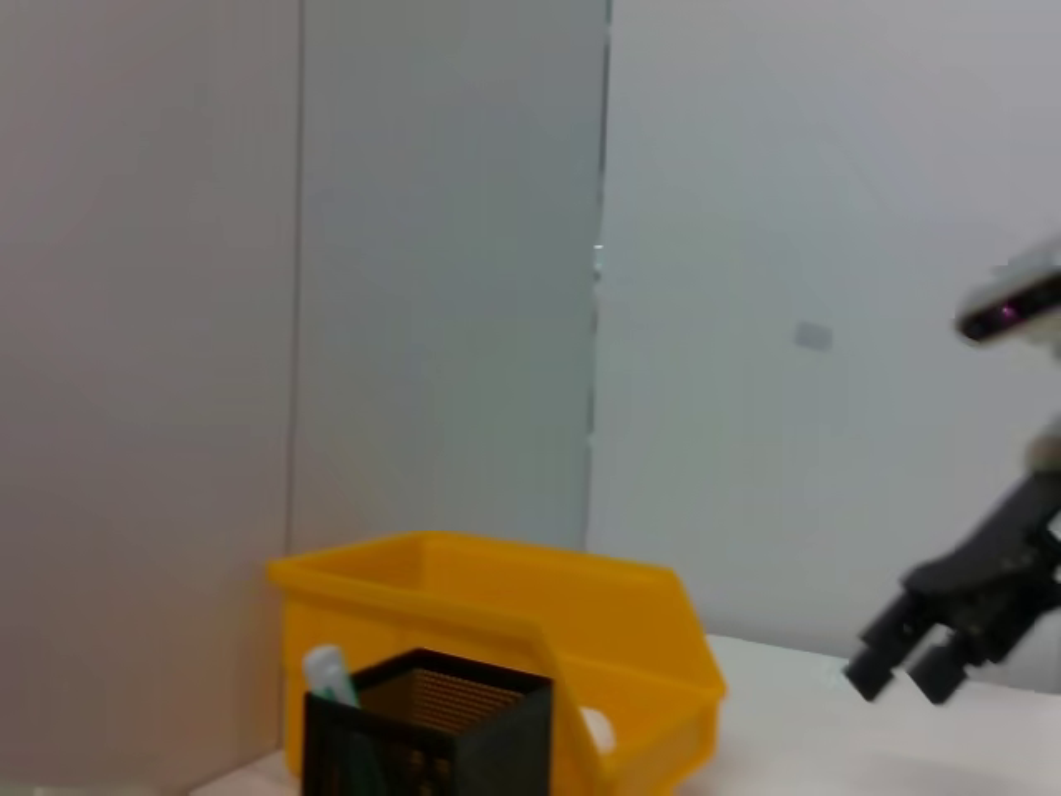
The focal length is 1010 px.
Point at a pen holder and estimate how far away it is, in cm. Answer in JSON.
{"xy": [388, 750], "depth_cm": 36.3}
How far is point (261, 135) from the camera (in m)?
0.548
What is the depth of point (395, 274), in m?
0.663
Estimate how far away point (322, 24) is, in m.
0.586
